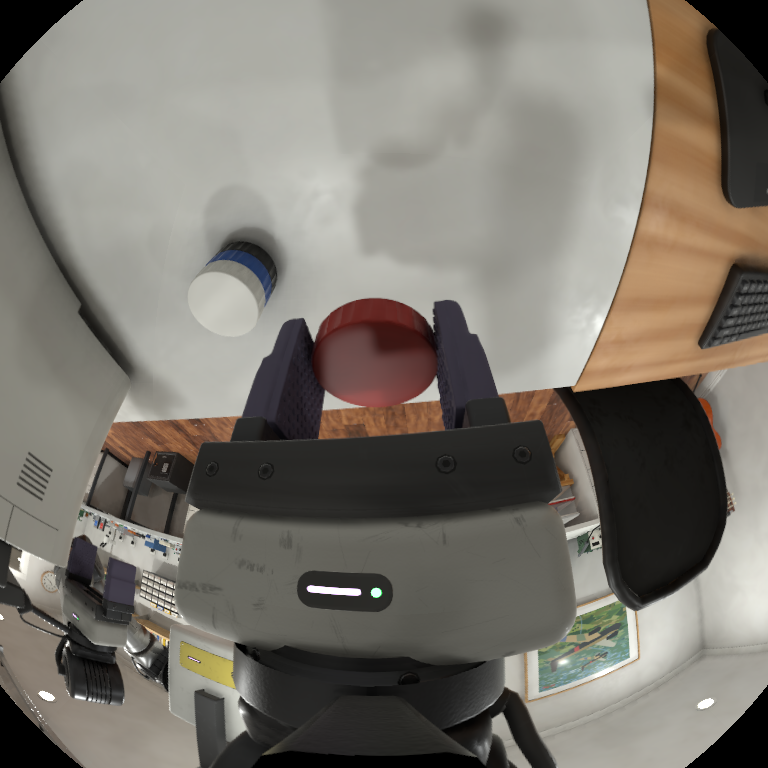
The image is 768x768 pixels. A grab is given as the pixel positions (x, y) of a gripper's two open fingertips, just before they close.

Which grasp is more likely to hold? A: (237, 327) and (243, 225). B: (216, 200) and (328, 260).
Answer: A

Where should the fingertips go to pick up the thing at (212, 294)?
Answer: [[199, 254], [277, 309]]

